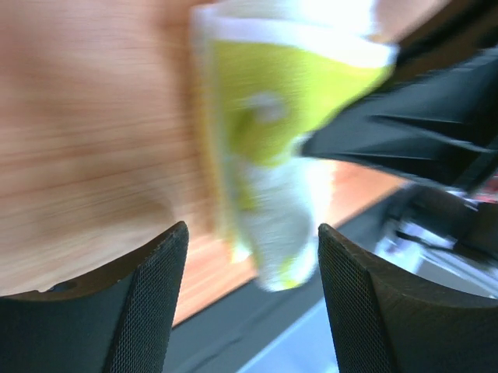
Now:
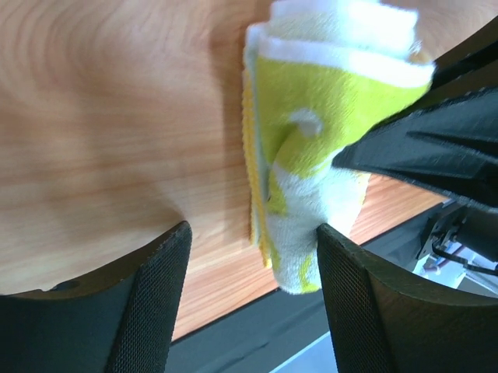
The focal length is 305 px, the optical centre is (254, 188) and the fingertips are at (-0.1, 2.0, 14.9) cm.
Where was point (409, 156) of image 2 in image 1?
[371, 141]
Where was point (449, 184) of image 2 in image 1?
[410, 167]
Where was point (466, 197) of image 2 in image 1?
[426, 179]
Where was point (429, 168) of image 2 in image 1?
[391, 151]
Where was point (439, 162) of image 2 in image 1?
[399, 145]
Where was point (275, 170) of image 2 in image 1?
[240, 161]
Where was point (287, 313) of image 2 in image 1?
[256, 307]
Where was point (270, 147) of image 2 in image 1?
[232, 136]
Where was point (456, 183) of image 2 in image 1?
[416, 165]
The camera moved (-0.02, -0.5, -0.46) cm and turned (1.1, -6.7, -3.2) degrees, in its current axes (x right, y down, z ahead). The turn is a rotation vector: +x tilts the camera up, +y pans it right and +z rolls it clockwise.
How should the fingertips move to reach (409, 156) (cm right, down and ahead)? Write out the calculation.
Same point in image 1: (371, 141)
Lens distortion: small
Without the rotation = (371, 141) rotated by (-1.1, 6.7, 3.2) degrees = (416, 153)
Disparity in x = 416 − 409 = 7 px, too small to triangulate
Depth by eye ≈ 13.5 cm
Right of the camera = (x − centre x) × depth ÷ focal length = (409 − 254) × 13.5 ÷ 305 = 6.9 cm
Down from the camera = (y − centre y) × depth ÷ focal length = (156 − 188) × 13.5 ÷ 305 = -1.4 cm
From the fingertips = (right, down, depth) − fingertips = (6.9, -1.4, 13.5) − (-0.1, 2.0, 14.9) = (7.0, -3.4, -1.4) cm
Between the fingers? no
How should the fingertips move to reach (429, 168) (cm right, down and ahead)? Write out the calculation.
Same point in image 1: (391, 151)
Lens distortion: small
Without the rotation = (391, 151) rotated by (-1.1, 6.7, 3.2) degrees = (438, 164)
Disparity in x = 438 − 429 = 9 px, too small to triangulate
Depth by eye ≈ 13.9 cm
Right of the camera = (x − centre x) × depth ÷ focal length = (429 − 254) × 13.9 ÷ 305 = 8.0 cm
Down from the camera = (y − centre y) × depth ÷ focal length = (168 − 188) × 13.9 ÷ 305 = -0.9 cm
From the fingertips = (right, down, depth) − fingertips = (8.0, -0.9, 13.9) − (-0.1, 2.0, 14.9) = (8.1, -2.9, -1.0) cm
Between the fingers? no
